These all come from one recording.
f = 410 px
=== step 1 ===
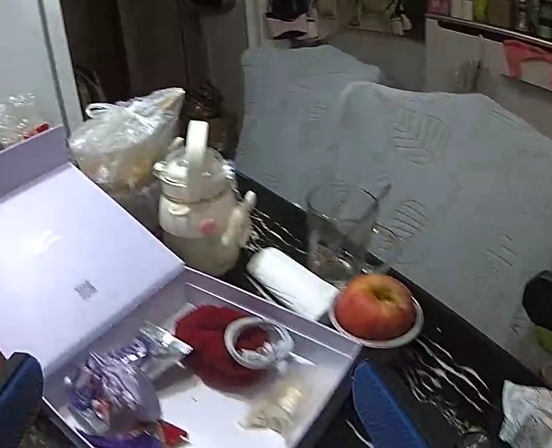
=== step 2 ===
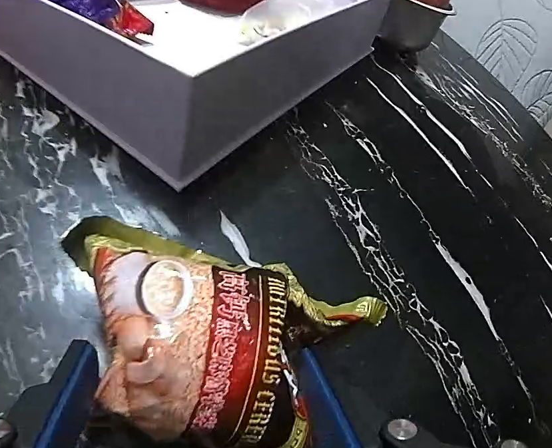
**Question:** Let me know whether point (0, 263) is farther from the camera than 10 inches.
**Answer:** no

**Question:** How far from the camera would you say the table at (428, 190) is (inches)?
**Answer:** About 8.7 inches.

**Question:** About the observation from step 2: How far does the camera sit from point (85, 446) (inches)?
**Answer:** It's roughly 4.1 inches from the lens.

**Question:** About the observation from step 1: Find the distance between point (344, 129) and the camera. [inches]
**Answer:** I'd estimate 26.5 inches.

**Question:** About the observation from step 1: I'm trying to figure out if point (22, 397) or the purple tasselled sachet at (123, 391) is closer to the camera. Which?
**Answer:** The nearer one is point (22, 397).

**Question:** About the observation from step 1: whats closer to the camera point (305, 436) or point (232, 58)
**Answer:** Point (305, 436) is nearer the lens.

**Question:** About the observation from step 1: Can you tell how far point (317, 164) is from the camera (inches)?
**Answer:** Roughly 36.2 inches.

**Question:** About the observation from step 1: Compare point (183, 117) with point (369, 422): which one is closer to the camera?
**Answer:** That would be point (369, 422).

